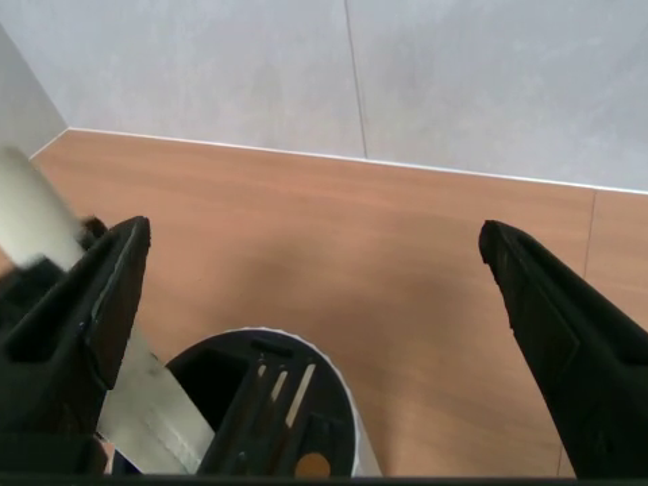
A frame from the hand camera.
> What's the spatial distance between the white ribbed knife holder at [259, 342] and the point at [303, 319]?
Close to 26.0 centimeters.
> Please tell me the depth of the point at [451, 436] as seen from the camera.
Looks like 42.4 centimeters.
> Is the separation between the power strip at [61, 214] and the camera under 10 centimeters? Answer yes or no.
I can't tell, because I don't see any power strip.
> depth of the point at [193, 290]
61.4 centimeters.
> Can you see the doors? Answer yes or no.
no
